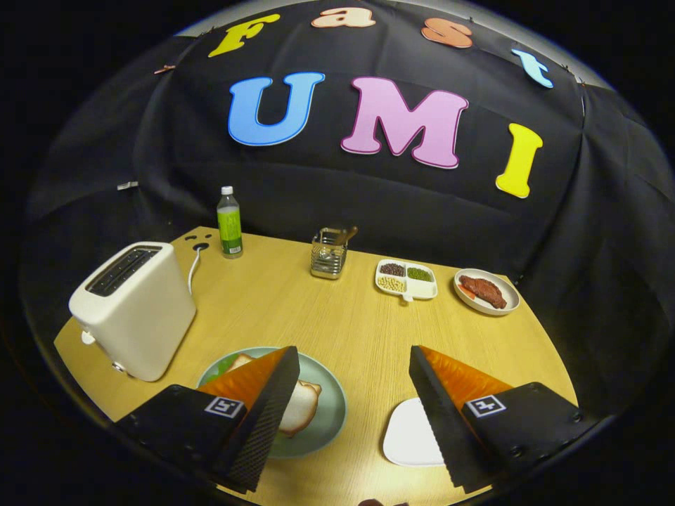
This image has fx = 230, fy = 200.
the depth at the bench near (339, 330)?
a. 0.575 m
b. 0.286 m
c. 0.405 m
c.
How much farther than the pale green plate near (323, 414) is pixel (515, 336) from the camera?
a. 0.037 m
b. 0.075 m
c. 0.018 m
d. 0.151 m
d.
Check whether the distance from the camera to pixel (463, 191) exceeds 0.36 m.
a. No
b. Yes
b.
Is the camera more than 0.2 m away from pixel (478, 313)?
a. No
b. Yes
b.
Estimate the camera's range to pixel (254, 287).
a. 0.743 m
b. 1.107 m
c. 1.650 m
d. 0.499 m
d.
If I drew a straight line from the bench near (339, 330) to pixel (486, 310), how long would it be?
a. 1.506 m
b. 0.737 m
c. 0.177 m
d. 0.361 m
d.
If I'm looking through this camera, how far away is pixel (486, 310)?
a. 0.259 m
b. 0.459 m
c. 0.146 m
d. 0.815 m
b.
